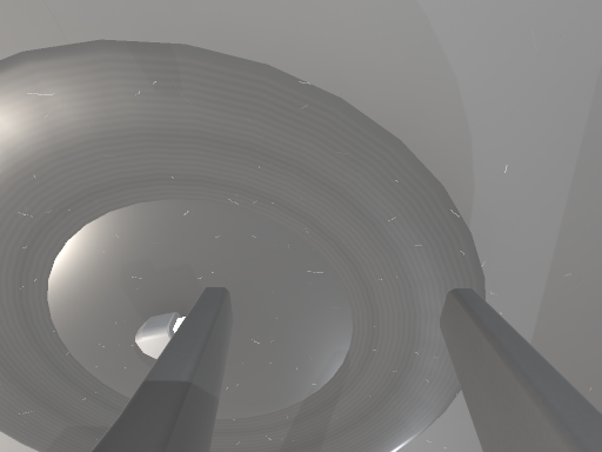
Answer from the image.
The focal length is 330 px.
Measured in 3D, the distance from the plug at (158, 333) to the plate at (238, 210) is 6.6 centimetres.
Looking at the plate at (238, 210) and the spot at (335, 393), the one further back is the spot at (335, 393).
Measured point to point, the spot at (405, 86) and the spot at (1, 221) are 15.3 centimetres apart.
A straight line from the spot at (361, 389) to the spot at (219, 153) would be 14.1 centimetres long.
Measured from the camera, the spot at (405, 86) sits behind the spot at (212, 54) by 2.3 centimetres.
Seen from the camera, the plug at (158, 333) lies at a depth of 14.3 centimetres.
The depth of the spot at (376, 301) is 14.6 centimetres.
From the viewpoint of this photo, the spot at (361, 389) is 17.5 centimetres away.
